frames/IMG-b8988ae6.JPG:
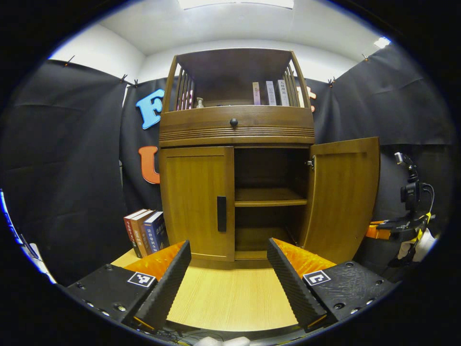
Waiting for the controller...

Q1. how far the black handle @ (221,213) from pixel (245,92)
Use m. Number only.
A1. 0.794

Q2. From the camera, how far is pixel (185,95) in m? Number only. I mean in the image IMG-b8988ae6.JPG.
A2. 0.682

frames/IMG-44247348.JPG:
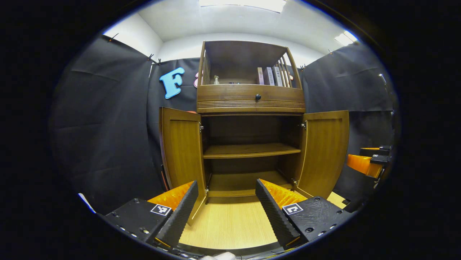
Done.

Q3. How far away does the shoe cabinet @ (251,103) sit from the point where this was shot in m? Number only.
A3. 0.489

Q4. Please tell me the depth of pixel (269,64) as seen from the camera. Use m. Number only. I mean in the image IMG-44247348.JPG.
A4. 0.743

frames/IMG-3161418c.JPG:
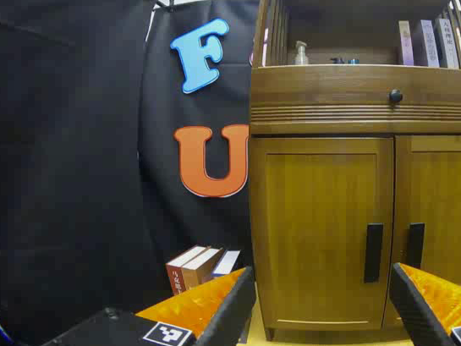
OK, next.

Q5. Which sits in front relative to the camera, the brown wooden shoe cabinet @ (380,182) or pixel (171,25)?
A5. brown wooden shoe cabinet @ (380,182)

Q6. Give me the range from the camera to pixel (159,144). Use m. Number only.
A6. 1.070

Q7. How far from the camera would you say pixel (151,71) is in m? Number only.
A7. 1.065

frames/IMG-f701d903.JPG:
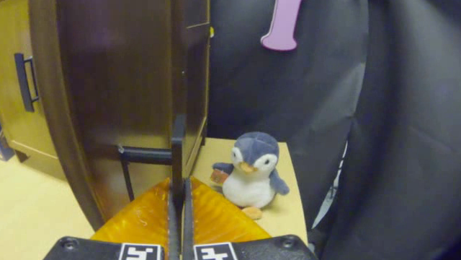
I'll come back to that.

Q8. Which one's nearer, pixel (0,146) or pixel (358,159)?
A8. pixel (0,146)

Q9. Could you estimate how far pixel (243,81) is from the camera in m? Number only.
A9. 0.874

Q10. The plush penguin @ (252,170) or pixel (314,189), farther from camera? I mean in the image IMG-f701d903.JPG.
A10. pixel (314,189)

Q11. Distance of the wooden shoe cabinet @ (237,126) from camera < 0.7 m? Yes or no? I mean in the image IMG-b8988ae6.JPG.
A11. Yes

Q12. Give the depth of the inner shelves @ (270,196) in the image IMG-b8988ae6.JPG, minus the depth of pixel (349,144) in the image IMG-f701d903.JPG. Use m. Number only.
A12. -0.350

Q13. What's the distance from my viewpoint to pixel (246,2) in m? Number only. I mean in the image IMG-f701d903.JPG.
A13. 0.718

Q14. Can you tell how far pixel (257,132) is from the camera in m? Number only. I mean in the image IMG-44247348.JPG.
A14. 0.865

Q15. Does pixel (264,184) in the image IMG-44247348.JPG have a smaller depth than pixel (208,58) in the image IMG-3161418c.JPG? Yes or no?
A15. Yes

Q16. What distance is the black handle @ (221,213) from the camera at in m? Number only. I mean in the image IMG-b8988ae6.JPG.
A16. 0.474

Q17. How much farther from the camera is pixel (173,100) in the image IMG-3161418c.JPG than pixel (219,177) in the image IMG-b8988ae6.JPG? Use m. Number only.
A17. 0.570

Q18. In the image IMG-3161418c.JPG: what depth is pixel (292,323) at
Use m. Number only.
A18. 0.523

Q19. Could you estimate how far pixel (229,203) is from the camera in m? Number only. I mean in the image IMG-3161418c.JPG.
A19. 1.009

